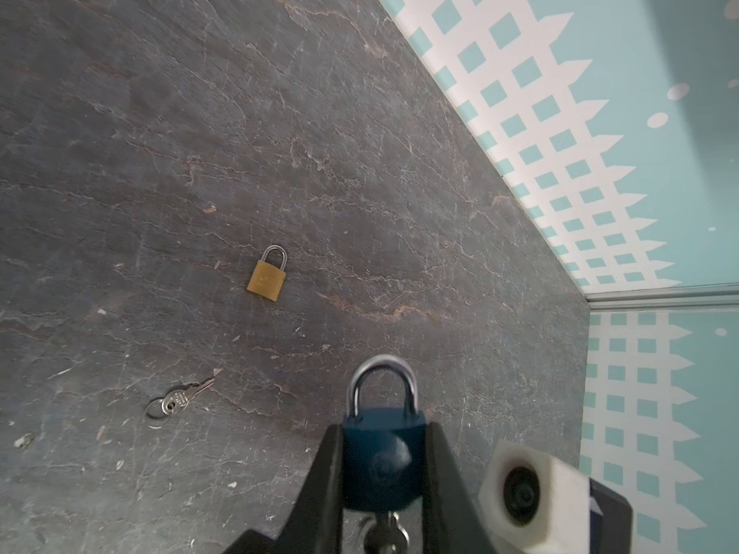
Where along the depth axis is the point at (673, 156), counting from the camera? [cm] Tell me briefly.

42.8 cm or so.

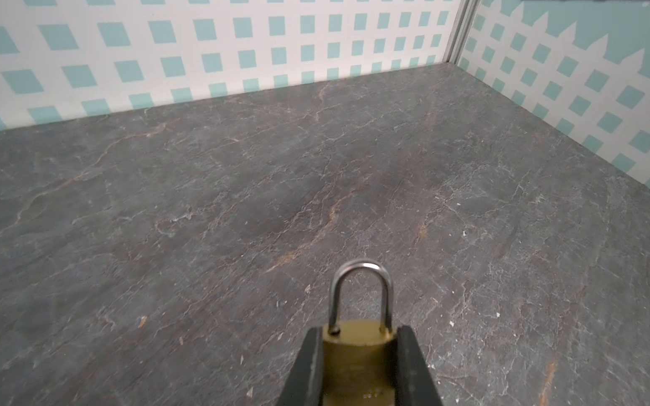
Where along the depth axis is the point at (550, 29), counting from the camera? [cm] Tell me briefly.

50.8 cm or so.

